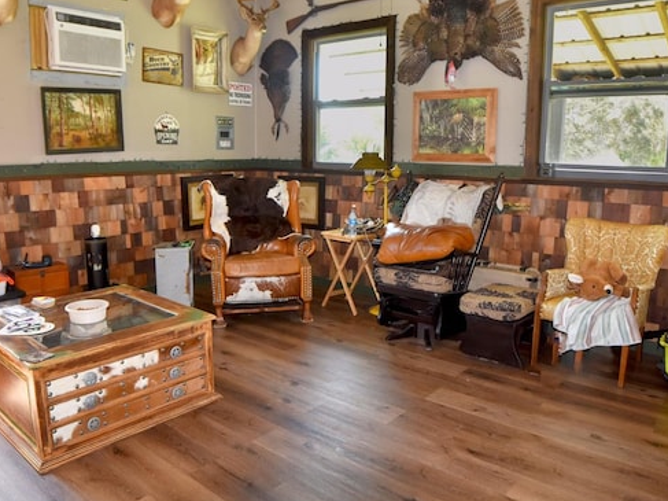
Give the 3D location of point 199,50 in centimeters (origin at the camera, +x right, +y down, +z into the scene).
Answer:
(-119, -177, 514)

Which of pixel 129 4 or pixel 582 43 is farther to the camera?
pixel 129 4

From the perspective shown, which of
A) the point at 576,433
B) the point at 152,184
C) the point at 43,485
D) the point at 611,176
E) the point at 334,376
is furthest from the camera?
the point at 152,184

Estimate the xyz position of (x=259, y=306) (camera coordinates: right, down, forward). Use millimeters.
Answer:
(-535, 405, 4245)

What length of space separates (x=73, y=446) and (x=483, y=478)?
1694 millimetres

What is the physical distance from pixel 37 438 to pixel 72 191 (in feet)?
8.10

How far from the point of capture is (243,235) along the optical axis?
4.40 metres

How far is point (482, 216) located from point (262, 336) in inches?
66.4

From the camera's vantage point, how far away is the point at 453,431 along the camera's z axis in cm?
272

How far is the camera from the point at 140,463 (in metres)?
2.43

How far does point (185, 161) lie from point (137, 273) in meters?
1.08

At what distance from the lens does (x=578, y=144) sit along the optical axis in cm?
406

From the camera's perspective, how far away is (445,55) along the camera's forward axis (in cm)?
441

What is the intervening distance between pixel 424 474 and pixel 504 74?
2.92 meters

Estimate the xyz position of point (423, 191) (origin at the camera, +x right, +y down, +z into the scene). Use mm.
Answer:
(644, -428, 4258)

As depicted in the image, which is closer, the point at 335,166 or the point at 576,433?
the point at 576,433

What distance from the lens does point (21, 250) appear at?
417 centimetres

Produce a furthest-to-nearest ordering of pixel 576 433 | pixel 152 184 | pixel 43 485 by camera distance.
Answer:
pixel 152 184
pixel 576 433
pixel 43 485

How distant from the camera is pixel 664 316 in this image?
3.73 meters

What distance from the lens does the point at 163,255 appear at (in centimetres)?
461

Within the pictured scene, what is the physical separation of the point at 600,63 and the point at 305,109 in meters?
2.53

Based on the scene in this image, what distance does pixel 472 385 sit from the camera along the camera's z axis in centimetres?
325
